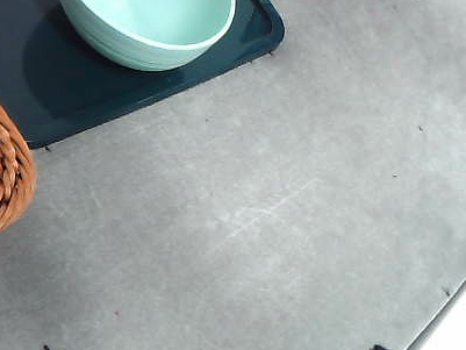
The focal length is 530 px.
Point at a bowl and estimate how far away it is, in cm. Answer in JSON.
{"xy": [151, 12], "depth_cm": 39.6}
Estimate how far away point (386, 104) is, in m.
0.49
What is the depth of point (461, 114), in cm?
53.8
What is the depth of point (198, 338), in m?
0.33
